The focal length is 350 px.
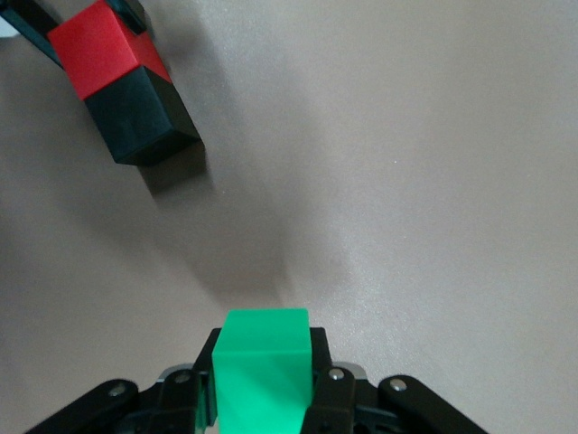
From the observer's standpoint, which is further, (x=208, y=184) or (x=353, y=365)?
(x=208, y=184)

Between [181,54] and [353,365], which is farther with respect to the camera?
[181,54]

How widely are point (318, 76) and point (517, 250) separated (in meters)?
0.155

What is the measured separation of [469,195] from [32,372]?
0.277 meters

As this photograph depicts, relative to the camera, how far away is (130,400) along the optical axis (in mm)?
106

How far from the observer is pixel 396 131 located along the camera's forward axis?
0.201 metres

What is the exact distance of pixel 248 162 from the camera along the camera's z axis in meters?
0.201

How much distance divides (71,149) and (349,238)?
0.549 ft

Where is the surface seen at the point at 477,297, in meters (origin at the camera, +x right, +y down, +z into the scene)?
(0.111, 0.047, 0.207)

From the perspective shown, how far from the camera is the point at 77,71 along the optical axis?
0.516 ft

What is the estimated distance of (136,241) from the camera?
20.2 cm

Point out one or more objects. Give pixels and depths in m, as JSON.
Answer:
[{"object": "green cube", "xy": [264, 369], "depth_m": 0.117}]

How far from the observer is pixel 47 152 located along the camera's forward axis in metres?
0.199

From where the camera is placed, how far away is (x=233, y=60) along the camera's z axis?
0.650 feet

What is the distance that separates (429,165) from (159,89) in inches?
5.95

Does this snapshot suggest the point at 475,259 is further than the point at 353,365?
Yes

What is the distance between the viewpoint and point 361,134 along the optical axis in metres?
0.201

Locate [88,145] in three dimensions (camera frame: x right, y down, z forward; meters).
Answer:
(-0.116, -0.042, 0.199)
